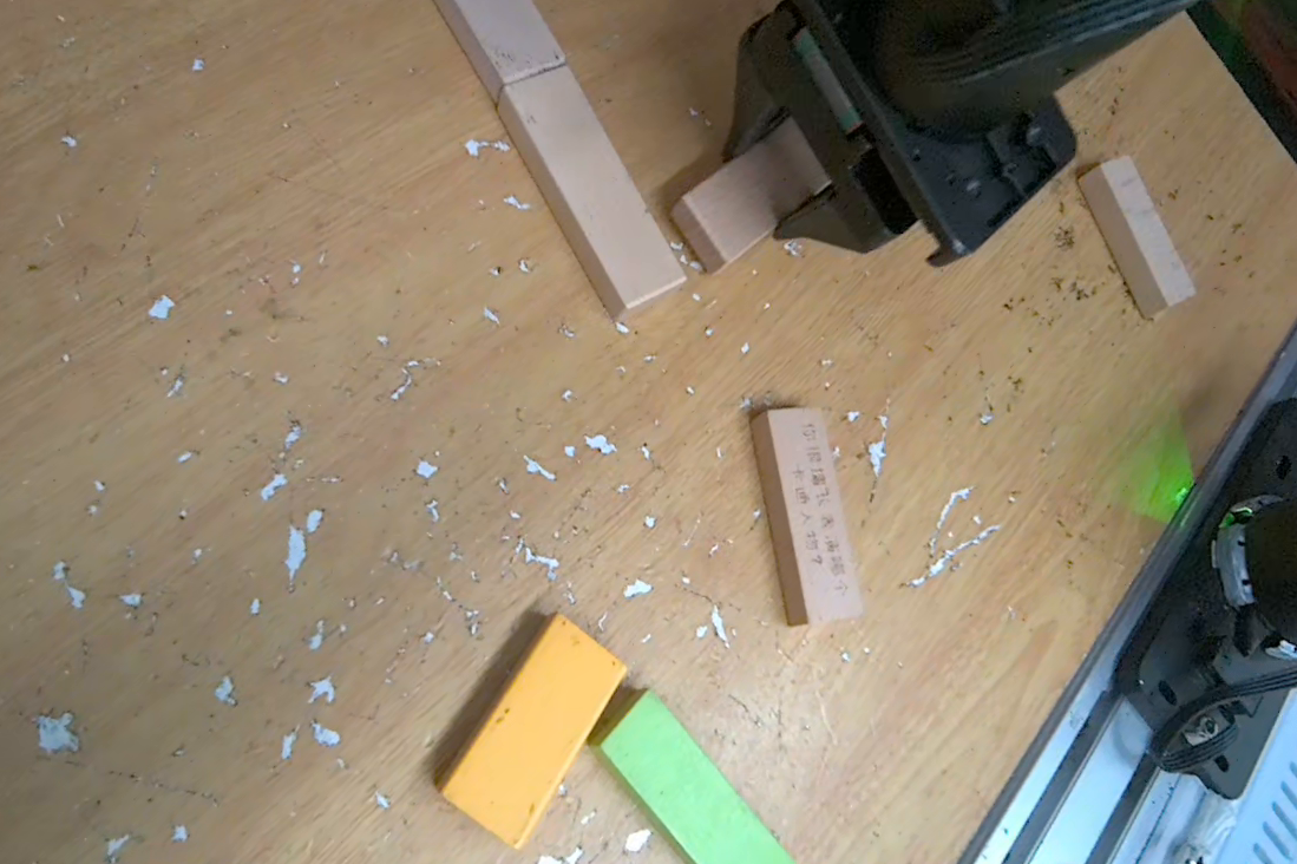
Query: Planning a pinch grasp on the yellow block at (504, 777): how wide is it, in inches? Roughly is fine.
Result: Roughly 1 in.
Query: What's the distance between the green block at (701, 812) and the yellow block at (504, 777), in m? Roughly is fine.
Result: Estimated: 0.07 m.
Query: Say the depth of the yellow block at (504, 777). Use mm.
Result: Estimated at 234 mm.
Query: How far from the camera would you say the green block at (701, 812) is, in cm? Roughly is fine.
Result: Depth: 25 cm.
